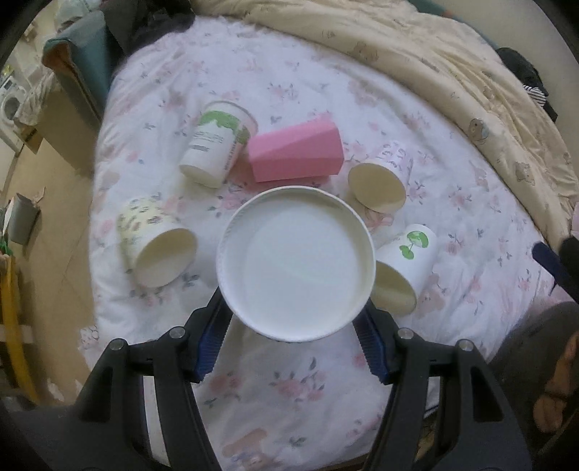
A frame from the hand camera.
what is distance of the pink cup @ [295, 153] to the camera
I need it in inches. Roughly is fine.
approximately 8 in

Tell me how far it is between the spot at pixel [449, 231] and the pink cup @ [295, 153]. I need it in inches. Roughly is fine.
approximately 10 in

Find the depth of the spot at pixel [177, 157]. I need it in inches. Roughly is fine.
approximately 10 in

